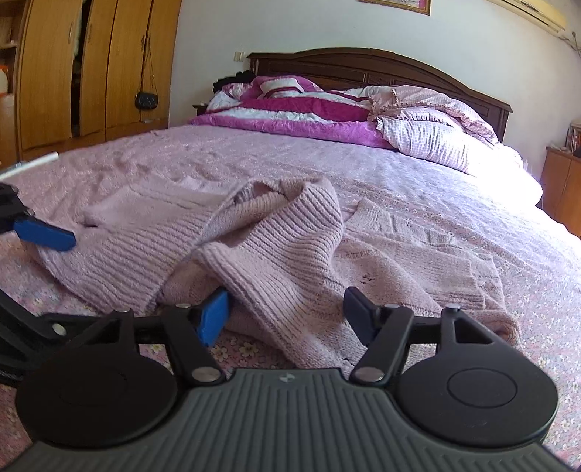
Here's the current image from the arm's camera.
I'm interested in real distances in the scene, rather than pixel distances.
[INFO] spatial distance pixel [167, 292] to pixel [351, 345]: 12.1 centimetres
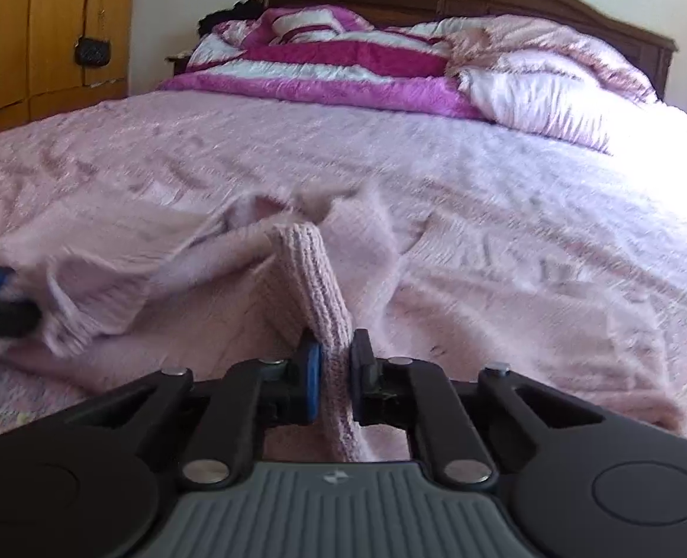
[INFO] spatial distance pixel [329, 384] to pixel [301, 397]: 2.8 centimetres
